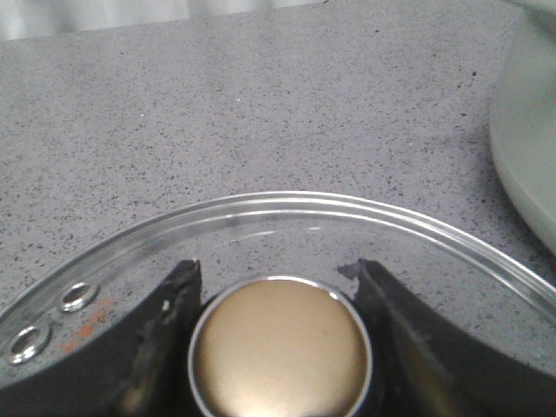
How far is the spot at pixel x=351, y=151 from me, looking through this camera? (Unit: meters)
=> 0.272 meters
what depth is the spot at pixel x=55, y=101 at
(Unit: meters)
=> 0.360 meters
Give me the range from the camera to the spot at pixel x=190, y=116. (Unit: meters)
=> 0.323 meters
